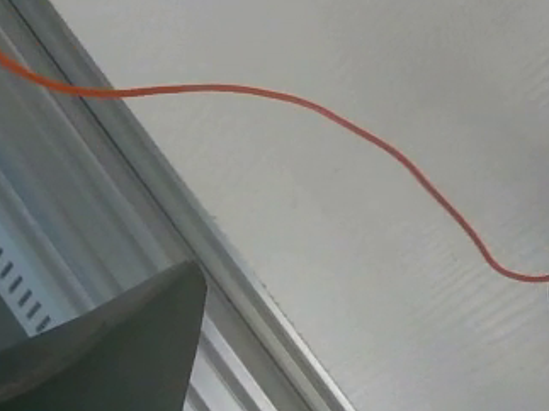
> Could you tell me how far apart point <408, 315> and point <386, 377> really are?
a. 0.035m
b. 0.016m
c. 0.007m
a. 0.035m
> Could you tell me how far apart point <415, 330> and point <267, 124> really are?
a. 0.260m
b. 0.122m
b. 0.122m
> Could you tell me how far apart point <9, 318> and point <247, 396> really are?
a. 0.181m
b. 0.395m
c. 0.862m
a. 0.181m
> distance camera point <267, 124>
a. 0.187m
b. 0.330m
b. 0.330m
